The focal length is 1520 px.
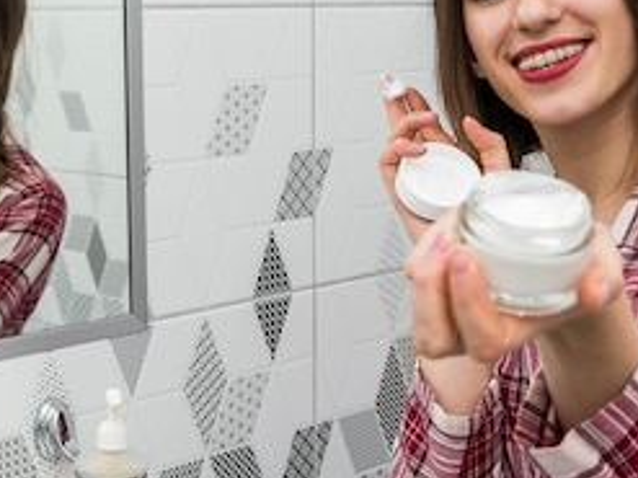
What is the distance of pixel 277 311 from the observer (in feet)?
5.70

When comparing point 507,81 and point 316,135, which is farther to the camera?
point 316,135

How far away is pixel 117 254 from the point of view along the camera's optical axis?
60.7 inches

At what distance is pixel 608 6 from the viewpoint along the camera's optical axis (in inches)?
51.2

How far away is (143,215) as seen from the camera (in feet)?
5.11

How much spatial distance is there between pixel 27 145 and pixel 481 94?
1.47 ft

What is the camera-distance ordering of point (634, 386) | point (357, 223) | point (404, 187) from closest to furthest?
1. point (634, 386)
2. point (404, 187)
3. point (357, 223)

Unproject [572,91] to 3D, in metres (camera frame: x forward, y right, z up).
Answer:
(1.30, 0.21, 0.12)

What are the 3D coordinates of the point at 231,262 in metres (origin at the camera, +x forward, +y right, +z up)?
(1.67, -0.10, -0.03)

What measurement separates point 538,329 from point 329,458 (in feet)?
3.46

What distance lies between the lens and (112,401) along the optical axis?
1433mm

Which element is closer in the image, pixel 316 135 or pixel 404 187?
pixel 404 187

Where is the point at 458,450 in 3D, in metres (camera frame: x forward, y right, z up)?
(1.27, 0.11, -0.17)

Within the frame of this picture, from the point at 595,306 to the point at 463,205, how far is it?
0.28 ft

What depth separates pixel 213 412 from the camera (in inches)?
65.6

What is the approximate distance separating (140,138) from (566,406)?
73 cm

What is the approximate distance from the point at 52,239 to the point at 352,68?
1.54 ft

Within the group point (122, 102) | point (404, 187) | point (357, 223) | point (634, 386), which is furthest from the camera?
point (357, 223)

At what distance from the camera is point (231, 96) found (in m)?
1.65

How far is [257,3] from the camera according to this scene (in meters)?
1.66

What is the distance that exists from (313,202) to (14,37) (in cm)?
46

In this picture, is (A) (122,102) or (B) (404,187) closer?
(B) (404,187)

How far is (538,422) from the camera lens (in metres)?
0.95
